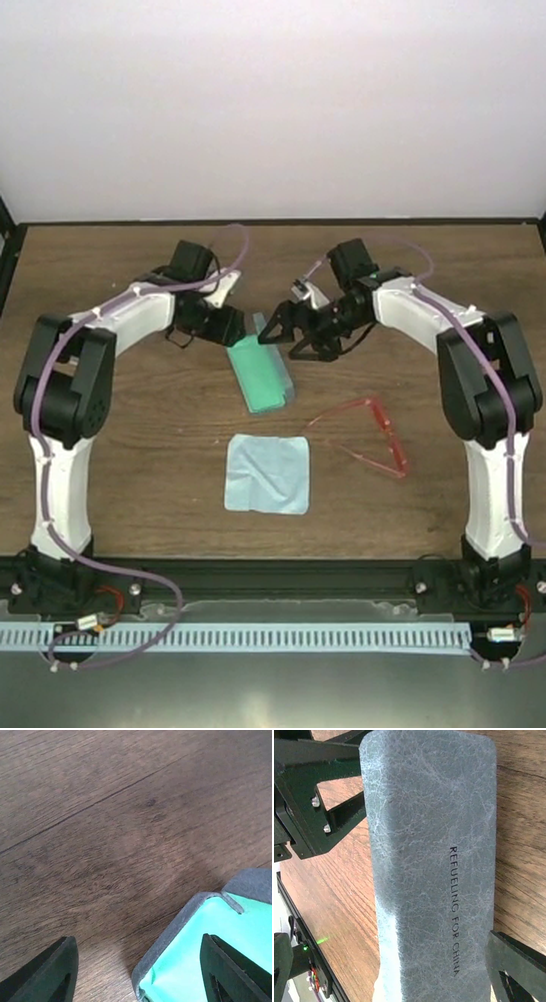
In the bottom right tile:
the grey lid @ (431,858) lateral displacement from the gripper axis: Right 1.8 centimeters.
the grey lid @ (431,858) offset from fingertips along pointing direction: 1.5 centimeters.
